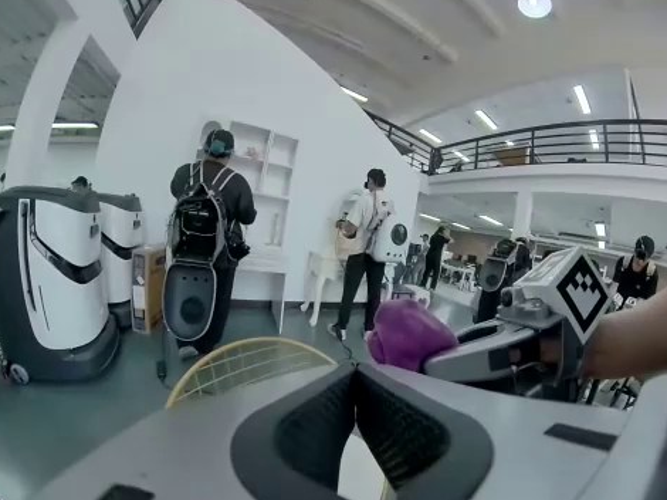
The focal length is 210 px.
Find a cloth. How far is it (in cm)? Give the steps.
Position in the image: (408, 334)
Endpoints: (377, 309), (427, 360)
Apparent span = sqrt((427 - 377)**2 + (360 - 309)**2) = 71 px
Actual span ~ 6.7 cm
Distance = focal length * actual span / apparent span = 210 * 6.7 / 71 = 19.8 cm
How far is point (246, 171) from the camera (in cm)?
193.2
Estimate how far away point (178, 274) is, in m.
1.092
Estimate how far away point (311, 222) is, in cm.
237.9
